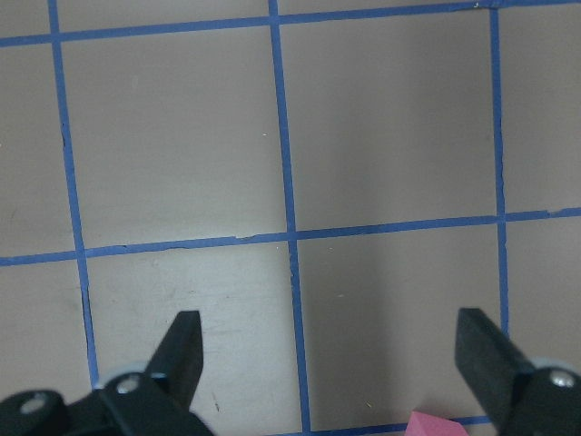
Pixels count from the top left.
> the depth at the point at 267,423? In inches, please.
19.7
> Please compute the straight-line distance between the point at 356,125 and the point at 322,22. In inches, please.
4.7
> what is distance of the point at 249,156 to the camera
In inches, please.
18.7
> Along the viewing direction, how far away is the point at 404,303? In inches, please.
19.4
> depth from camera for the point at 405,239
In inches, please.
19.1
